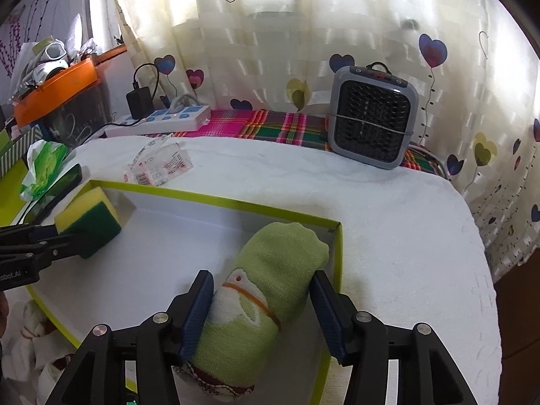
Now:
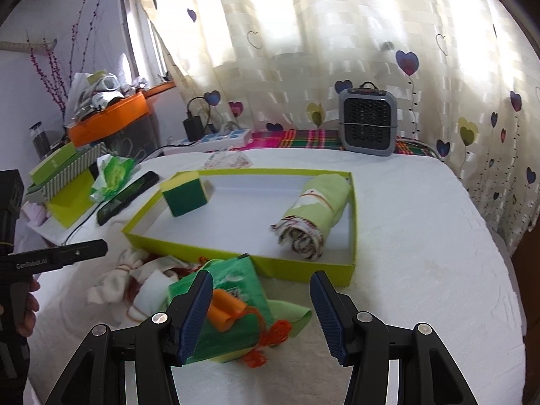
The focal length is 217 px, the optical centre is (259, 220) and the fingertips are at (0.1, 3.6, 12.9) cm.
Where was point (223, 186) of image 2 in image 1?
[145, 207]
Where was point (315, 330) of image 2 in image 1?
out of view
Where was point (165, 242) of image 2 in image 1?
[51, 314]
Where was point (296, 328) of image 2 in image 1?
out of view
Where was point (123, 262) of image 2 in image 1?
[25, 324]
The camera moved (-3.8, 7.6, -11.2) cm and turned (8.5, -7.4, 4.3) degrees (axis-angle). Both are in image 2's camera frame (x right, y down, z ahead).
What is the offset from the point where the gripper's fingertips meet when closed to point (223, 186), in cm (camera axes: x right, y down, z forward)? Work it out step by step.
Match in image 1: (145, 207)
Lens distortion: large, but it mostly cancels out here
With the camera's turn undone = (145, 207) rotated by (-8.5, 7.4, -4.3) degrees = (179, 246)
Disparity in y = 246 - 186 = 60 px
Pixels from centre = 246 - 220 = 26 px
Depth = (focal length * move down - pixels from centre * move ahead) / disparity = (217 * 7.6 - 26 * (-11.2)) / 60 = (1649.2 - (-291.2)) / 60 = 1940.4 / 60 = 32.3 cm
Right of the camera = (x - centre x) * depth / focal length = (223 - 259) * 32.3 / 217 = -5.4 cm
Down from the camera = (y - centre y) * depth / focal length = (186 - 220) * 32.3 / 217 = -5.1 cm
Offset = (right, down, depth) - fingertips = (-5.4, -5.1, 32.3) - (0.1, 3.6, 12.9) = (-5.5, -8.7, 19.4) cm
Between the fingers? no
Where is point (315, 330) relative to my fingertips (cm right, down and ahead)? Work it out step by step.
Match in image 1: out of view, so can't triangulate
Depth by eye ~ 15.1 cm
Right of the camera ~ 4.4 cm
Down from the camera ~ 8.6 cm
Offset = (right, down, depth) - fingertips = (4.4, 8.6, 15.1) - (0.1, 3.6, 12.9) = (4.3, 5.0, 2.2) cm
Between the fingers? no
